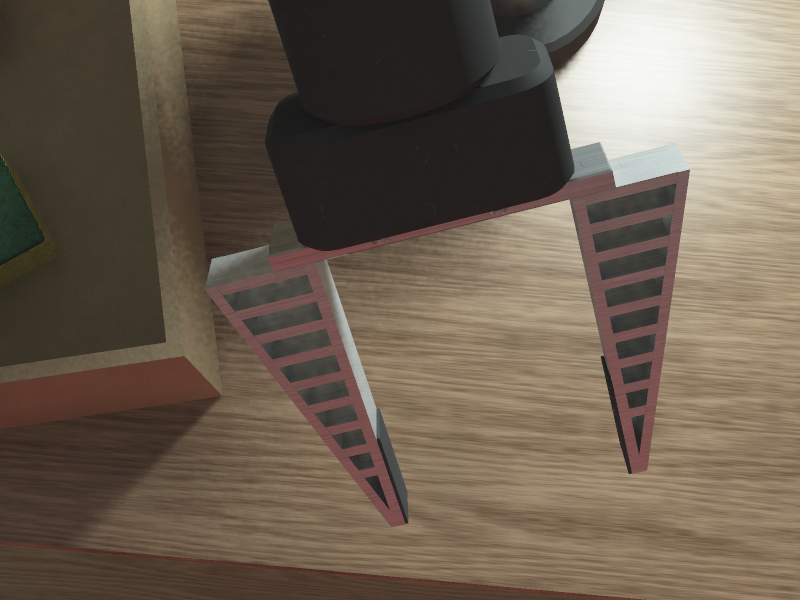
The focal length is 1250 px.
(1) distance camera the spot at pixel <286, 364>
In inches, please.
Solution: 14.8
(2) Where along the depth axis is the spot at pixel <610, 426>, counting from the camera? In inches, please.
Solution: 27.2
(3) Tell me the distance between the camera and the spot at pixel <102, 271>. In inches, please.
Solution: 28.0
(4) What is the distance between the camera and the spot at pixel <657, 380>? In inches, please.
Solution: 15.0
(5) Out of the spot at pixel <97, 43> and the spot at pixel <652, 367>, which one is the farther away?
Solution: spot at pixel <97, 43>
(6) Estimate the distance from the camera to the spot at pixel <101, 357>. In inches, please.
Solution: 22.8
